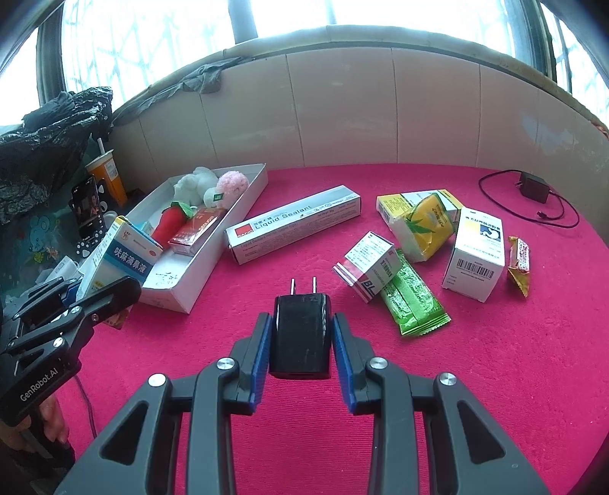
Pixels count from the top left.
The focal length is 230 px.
**Depth check: is the point at (x=269, y=187) in front of the point at (x=157, y=230) from the camera's point of view?**
no

**What's the range from the camera to the point at (x=455, y=292) (cm)?**
19.2 cm

**Identify the one closer to the camera: the point at (x=132, y=285) or the point at (x=150, y=362).**
the point at (x=132, y=285)

**Tell me which of the point at (x=158, y=319) and the point at (x=357, y=360) is more distant from the lens.**
the point at (x=158, y=319)

**What is the distance between the point at (x=132, y=285) and the point at (x=269, y=187), measured point to point (cm)?**
33.7 cm

**For the log: distance between the point at (x=455, y=292) and the point at (x=357, y=360) (cm)?**
17.0 cm

